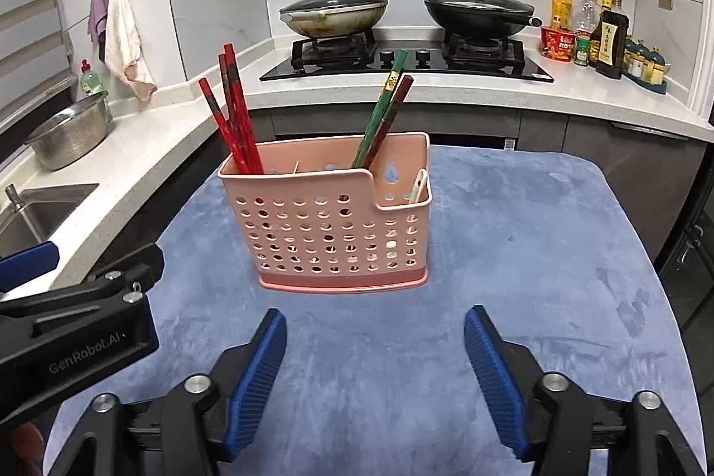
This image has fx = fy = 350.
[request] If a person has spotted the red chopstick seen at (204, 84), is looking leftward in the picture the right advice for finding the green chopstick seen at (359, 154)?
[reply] no
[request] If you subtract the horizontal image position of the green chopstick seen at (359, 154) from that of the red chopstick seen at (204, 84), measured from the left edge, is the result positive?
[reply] no
